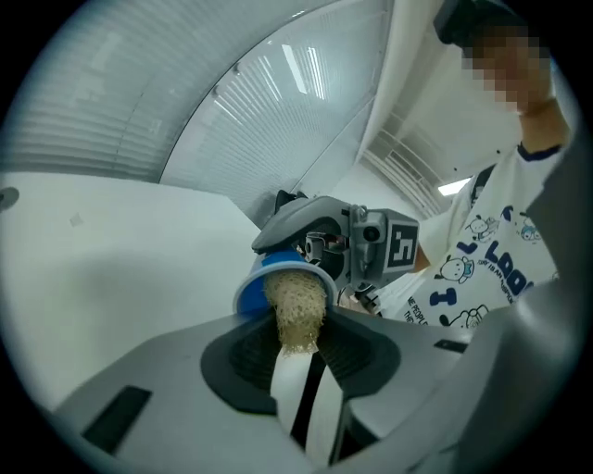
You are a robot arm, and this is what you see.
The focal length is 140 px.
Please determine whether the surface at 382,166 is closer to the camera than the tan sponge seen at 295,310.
nope

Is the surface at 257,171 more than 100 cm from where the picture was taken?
nope

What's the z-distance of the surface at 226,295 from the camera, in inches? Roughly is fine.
9

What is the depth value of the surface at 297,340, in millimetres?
79

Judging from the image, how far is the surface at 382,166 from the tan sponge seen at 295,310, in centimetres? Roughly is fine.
368

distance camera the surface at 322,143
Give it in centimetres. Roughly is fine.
109

